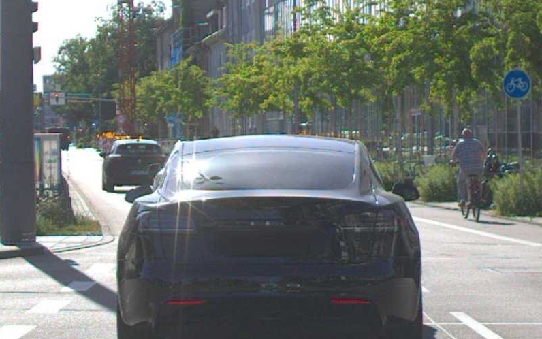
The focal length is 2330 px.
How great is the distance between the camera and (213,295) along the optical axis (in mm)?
13941

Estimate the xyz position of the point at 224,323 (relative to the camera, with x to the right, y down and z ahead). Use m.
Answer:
(-0.28, 0.93, 14.24)

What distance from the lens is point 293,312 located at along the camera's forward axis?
1395 centimetres

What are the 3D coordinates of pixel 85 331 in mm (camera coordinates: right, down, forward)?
(-1388, 1199, 17439)

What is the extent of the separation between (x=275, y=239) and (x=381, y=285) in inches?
27.3

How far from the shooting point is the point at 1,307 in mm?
19880

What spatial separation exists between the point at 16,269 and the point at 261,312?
11.6m

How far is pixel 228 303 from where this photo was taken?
45.9ft

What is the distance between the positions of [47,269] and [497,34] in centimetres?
3304

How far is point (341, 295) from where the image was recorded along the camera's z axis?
45.5ft

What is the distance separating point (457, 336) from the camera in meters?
17.0

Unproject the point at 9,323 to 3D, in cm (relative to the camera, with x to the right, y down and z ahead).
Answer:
(-205, 119, 1829)

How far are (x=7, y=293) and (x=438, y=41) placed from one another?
120 feet

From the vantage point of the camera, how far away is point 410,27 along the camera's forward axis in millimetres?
66899

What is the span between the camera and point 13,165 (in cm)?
3769

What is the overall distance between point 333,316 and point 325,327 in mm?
105

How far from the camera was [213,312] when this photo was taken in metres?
14.0
